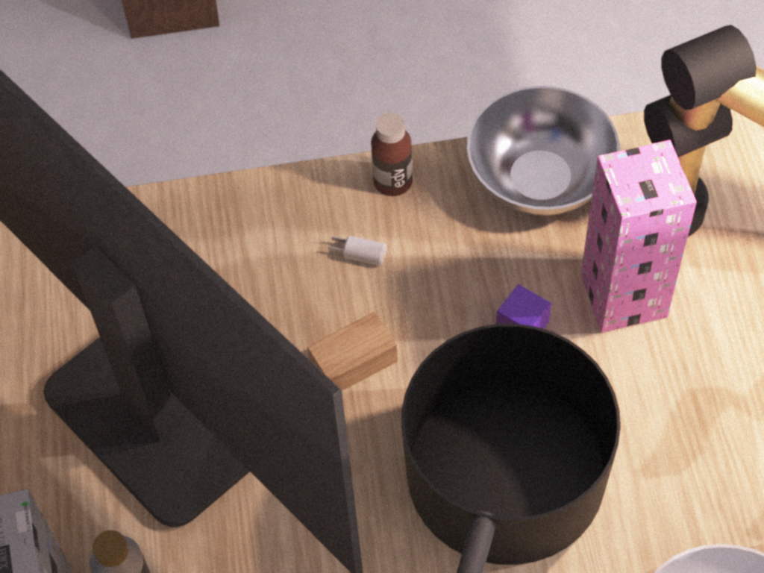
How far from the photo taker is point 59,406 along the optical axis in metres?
1.57

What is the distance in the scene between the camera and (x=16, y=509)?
133.3cm

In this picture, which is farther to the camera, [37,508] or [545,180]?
[545,180]

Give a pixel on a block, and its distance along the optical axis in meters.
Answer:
(354, 351), 1.568 meters

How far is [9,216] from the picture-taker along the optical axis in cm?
156.0

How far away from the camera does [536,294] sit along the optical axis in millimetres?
1591

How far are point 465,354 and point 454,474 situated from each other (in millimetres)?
119

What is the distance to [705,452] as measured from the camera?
5.046 ft

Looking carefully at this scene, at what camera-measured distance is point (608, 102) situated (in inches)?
112.30

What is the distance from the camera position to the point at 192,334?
129.1 centimetres

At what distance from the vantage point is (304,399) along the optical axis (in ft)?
3.80

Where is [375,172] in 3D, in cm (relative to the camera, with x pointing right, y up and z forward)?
(-0.7, 12.2, 168.4)

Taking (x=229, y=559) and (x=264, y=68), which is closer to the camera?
(x=229, y=559)

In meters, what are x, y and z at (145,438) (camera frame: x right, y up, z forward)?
(-0.234, -0.150, 1.554)

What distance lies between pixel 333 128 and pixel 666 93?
0.61 meters

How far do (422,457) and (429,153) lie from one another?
0.37 m

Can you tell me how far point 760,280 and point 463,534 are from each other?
17.32 inches

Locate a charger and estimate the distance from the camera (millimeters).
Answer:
(361,250), 1650 millimeters

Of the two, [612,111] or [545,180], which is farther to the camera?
[612,111]
